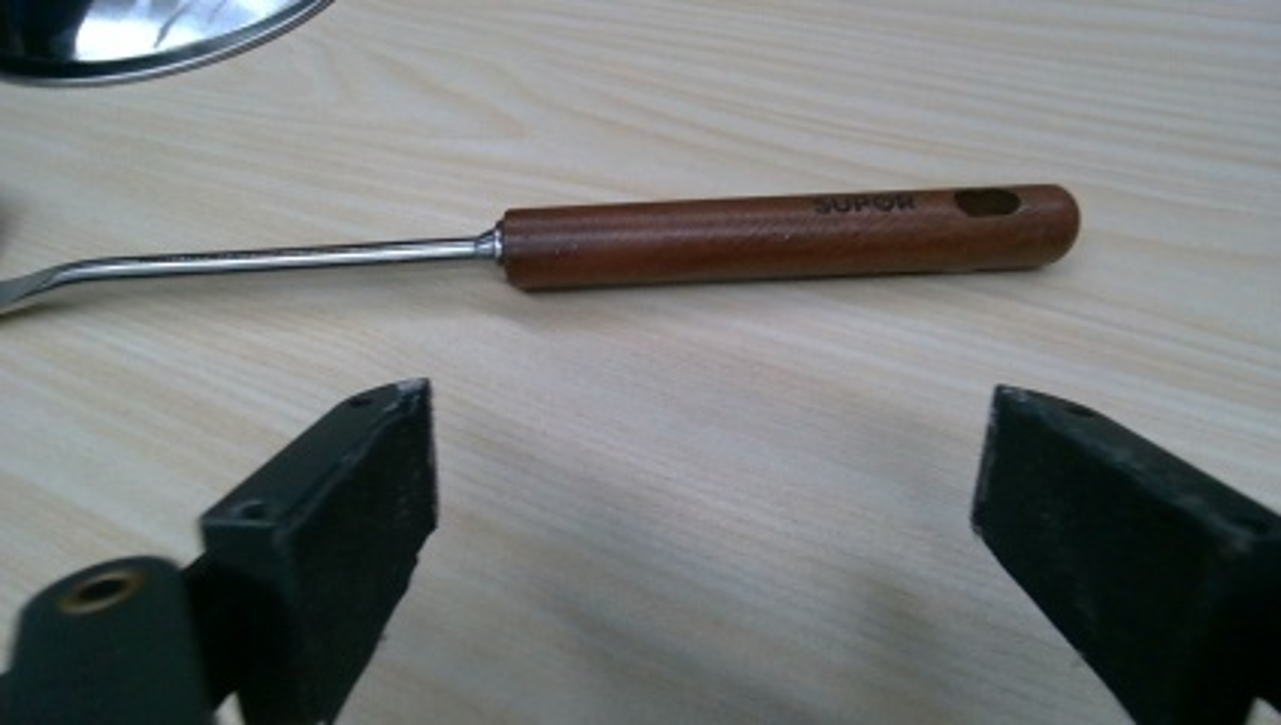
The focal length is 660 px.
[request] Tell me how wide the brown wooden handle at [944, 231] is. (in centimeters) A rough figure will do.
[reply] 2 centimeters
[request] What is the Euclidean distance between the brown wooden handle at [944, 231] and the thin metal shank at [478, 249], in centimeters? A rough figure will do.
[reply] 10 centimeters
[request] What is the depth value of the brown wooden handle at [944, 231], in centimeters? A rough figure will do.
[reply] 14 centimeters
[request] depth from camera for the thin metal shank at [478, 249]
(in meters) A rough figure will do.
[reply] 0.14 meters
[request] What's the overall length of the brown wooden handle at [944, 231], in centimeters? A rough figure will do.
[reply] 12 centimeters
